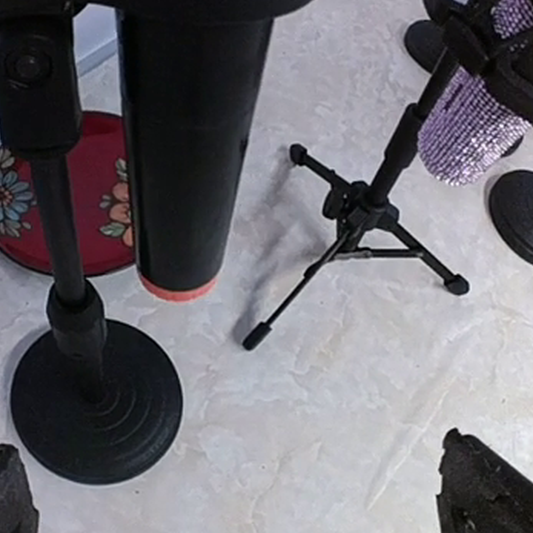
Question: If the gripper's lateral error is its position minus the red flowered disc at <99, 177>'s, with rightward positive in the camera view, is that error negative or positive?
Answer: positive

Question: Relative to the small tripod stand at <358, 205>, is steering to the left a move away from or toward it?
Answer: away from

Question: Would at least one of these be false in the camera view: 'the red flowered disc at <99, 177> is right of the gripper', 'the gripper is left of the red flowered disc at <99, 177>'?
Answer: yes

